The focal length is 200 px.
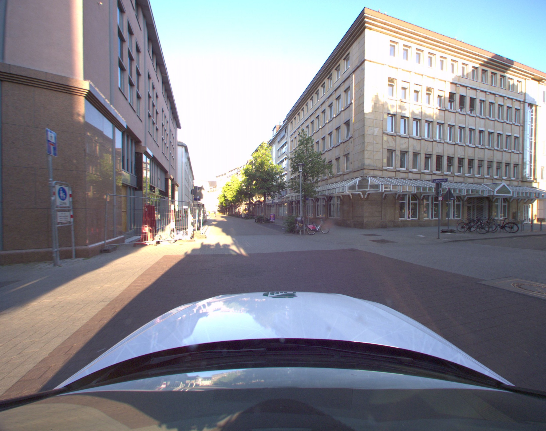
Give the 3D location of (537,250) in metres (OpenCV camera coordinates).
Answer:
(9.83, 1.35, 7.71)

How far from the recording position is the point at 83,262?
5813 mm

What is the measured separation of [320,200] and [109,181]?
782 inches

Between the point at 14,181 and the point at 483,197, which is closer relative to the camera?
the point at 14,181

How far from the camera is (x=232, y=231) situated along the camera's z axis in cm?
1586

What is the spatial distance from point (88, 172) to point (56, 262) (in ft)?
9.30

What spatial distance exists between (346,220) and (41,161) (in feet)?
61.6

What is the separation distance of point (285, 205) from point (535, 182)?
31426 millimetres

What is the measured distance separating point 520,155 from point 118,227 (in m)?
37.5

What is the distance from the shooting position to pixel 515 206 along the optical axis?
2272cm

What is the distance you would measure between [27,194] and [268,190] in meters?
22.6

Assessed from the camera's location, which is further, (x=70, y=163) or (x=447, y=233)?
(x=447, y=233)

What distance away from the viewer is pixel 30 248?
5.91m

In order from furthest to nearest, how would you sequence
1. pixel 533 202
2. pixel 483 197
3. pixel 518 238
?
pixel 533 202, pixel 483 197, pixel 518 238

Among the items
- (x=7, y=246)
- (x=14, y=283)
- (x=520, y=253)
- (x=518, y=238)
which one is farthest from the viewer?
(x=518, y=238)

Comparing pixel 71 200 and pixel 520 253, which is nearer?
pixel 71 200

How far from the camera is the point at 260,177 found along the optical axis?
27.5m

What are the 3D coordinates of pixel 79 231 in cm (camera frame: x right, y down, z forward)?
(-619, 53, 642)

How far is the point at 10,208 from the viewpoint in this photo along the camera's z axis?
572cm

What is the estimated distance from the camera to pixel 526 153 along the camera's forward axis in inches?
903

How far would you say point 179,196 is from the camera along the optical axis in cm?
3939

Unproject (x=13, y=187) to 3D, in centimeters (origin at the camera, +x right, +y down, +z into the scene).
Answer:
(-743, -75, 577)

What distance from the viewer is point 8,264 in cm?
555
